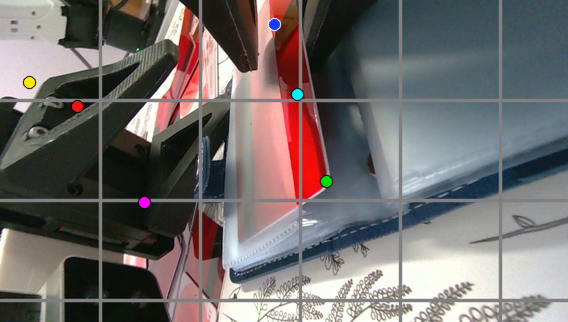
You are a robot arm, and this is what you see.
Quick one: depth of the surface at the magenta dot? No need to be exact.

16 cm

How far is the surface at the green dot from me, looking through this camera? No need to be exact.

7 cm

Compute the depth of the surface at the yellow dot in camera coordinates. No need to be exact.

67 cm

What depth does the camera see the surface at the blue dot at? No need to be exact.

10 cm

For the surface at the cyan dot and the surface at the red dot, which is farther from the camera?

the surface at the red dot

